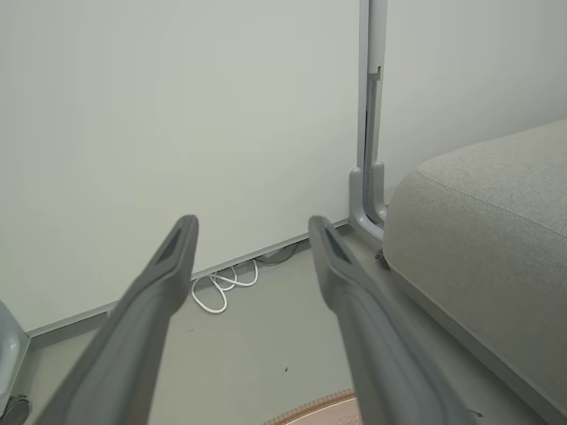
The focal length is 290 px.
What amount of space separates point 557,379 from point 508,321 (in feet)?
0.272

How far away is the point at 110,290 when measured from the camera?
0.685 m

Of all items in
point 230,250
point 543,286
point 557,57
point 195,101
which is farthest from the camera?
point 557,57

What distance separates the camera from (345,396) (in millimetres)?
400

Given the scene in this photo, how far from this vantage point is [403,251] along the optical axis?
2.000ft

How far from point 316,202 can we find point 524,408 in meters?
0.587

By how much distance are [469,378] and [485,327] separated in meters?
0.156

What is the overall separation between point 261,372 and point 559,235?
1.785 feet

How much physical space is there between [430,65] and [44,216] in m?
1.013

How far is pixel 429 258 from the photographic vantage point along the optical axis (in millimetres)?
546

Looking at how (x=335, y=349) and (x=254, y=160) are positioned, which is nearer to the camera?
(x=335, y=349)

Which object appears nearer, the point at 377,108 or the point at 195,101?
the point at 195,101

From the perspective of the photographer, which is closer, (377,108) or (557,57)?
(377,108)

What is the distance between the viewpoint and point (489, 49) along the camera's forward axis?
851mm

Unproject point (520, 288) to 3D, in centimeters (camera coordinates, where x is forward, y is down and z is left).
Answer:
(40.3, 10.3, -31.9)

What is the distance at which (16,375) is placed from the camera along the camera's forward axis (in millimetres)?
566

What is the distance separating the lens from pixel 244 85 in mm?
614

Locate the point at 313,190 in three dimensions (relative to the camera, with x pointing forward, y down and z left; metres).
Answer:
(0.818, -0.063, -0.084)

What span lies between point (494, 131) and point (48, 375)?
1.492 m

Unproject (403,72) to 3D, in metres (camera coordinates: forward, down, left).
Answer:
(0.769, -0.371, -0.319)

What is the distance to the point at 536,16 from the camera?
0.868 meters

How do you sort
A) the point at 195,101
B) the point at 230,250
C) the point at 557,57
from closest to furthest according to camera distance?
the point at 195,101 < the point at 230,250 < the point at 557,57

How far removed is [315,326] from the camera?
27.07 inches
